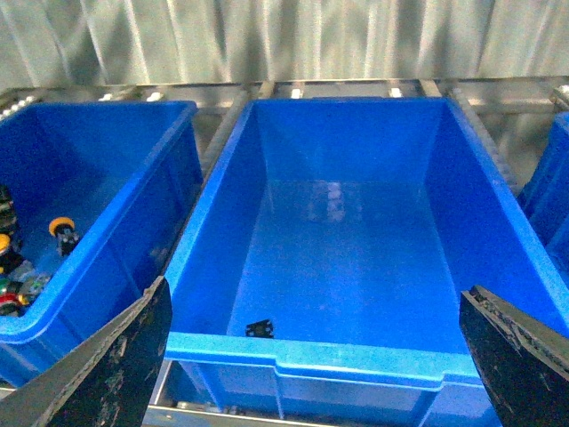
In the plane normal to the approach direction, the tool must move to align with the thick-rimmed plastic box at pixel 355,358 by 43 mm to the right and 150 mm down.
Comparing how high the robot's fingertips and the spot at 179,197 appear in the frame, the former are lower.
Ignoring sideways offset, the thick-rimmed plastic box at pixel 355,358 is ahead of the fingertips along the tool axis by 97 mm.
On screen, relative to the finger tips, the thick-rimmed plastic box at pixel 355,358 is lower.
